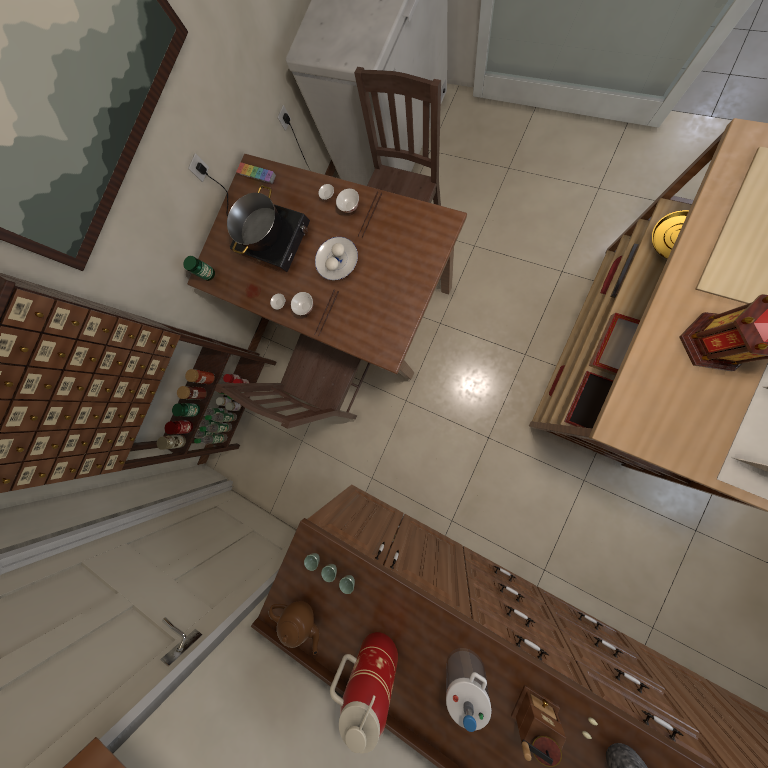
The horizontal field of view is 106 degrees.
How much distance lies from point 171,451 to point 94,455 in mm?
527

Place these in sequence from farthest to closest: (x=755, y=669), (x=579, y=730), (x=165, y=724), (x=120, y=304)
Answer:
(x=755, y=669) > (x=120, y=304) > (x=579, y=730) > (x=165, y=724)

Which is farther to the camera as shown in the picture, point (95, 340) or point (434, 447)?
point (434, 447)

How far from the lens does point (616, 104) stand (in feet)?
5.924

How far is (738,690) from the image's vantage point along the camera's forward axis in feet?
4.953

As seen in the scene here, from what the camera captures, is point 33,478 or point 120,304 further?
point 120,304

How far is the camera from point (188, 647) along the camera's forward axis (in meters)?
1.112

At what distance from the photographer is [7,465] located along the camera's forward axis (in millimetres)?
1032

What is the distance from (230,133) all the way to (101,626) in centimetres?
228.0

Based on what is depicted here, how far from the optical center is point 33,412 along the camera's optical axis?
3.408ft

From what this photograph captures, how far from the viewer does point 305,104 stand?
183.5cm

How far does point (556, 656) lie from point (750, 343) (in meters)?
1.303

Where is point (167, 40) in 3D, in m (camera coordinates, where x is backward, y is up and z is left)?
(-1.127, 1.357, 0.855)

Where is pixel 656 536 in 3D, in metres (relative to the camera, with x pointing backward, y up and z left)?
(-1.645, -0.879, -1.571)

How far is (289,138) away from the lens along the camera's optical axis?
182.9 cm

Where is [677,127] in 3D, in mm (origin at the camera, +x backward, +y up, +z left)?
(-1817, 1633, -1868)

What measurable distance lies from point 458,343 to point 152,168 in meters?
1.829

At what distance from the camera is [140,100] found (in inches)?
44.34

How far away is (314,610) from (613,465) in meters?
1.816

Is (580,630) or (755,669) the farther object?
(755,669)

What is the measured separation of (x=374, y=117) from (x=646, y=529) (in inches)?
109.99

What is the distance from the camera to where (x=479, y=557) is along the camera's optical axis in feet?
5.610

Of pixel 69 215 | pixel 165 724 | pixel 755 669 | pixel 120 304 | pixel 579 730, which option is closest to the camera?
pixel 165 724
